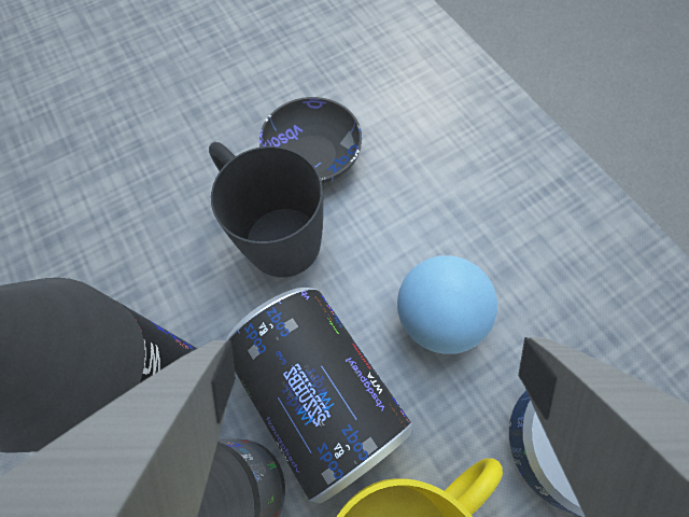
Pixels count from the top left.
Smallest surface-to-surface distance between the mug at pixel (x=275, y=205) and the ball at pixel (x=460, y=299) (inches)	2.6 inches
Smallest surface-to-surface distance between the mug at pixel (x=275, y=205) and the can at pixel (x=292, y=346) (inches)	1.0 inches
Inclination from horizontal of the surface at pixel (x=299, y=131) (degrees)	25°
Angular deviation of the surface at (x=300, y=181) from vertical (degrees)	4°
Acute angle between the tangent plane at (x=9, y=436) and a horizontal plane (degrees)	64°
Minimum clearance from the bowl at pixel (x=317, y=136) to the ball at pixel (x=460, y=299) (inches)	4.0 inches
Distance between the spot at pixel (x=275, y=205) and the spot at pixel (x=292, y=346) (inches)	5.7 inches
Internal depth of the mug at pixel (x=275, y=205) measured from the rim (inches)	3.0 inches
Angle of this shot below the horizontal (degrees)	68°
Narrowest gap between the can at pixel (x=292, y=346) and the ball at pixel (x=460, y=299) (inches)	1.3 inches
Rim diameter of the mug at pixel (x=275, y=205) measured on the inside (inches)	2.7 inches
